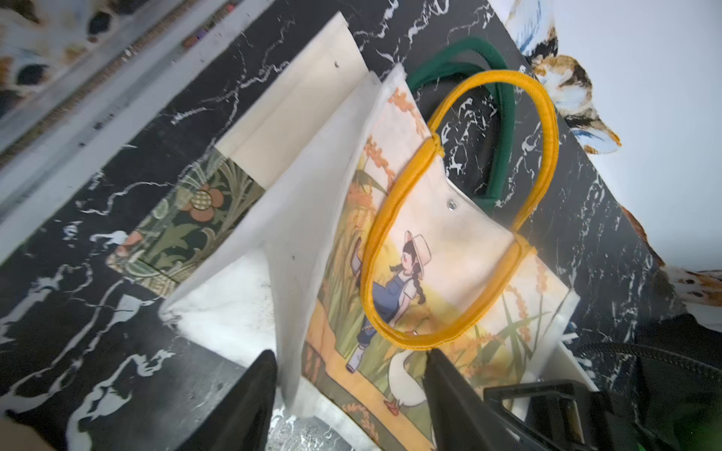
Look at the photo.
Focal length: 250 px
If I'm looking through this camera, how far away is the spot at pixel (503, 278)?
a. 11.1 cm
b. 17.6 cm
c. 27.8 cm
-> c.
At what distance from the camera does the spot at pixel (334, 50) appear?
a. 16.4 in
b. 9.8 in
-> b.
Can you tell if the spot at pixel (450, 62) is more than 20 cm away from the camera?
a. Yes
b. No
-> a.
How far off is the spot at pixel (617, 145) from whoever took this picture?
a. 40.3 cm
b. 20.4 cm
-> a.
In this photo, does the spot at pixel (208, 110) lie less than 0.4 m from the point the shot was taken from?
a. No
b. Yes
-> b.
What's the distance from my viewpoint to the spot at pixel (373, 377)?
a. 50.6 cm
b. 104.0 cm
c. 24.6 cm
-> c.
